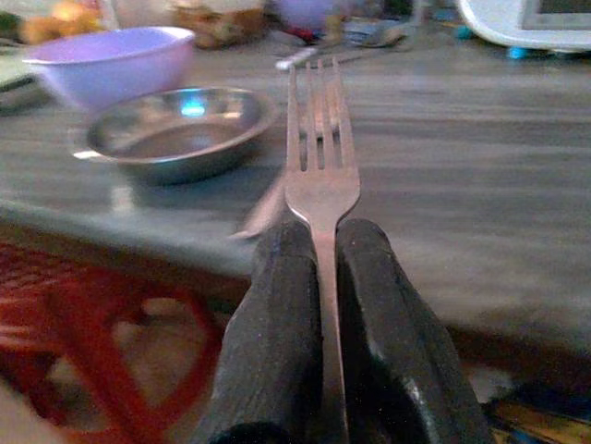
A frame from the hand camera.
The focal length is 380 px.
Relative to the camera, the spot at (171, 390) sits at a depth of 82.6 cm.
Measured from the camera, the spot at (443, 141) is 28.0 cm away.
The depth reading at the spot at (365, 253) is 7.6 cm.
